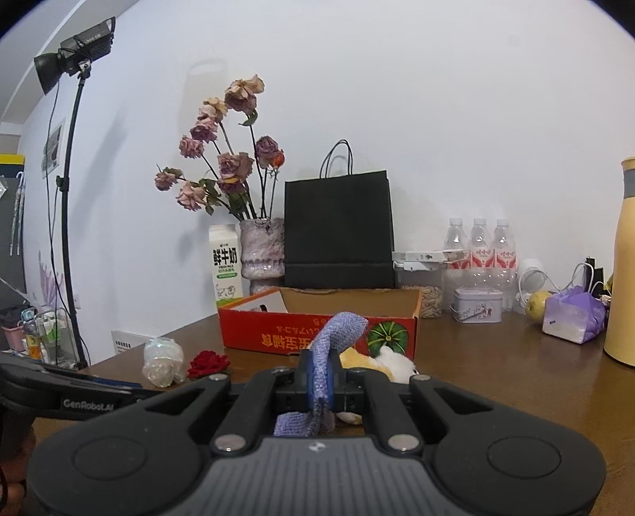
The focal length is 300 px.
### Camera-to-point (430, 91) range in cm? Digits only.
62.2

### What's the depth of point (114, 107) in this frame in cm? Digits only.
97.4

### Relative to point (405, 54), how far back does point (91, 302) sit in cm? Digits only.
55.9

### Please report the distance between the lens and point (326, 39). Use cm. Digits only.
67.4

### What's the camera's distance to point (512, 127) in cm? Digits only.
56.9

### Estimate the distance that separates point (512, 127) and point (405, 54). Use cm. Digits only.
36.0

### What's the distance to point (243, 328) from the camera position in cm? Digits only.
47.8

